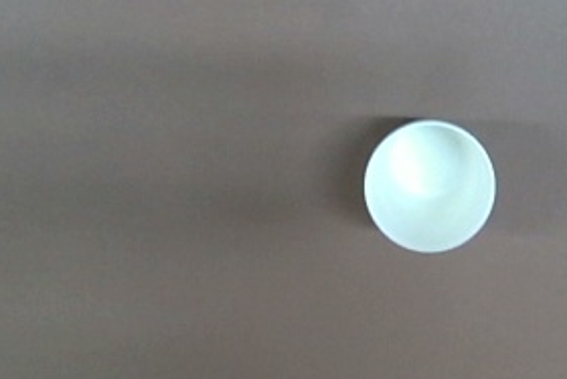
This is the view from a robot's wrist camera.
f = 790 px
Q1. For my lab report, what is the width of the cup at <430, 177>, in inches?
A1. About 3.0 in across.

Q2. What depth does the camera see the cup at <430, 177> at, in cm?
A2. Estimated at 46.5 cm.

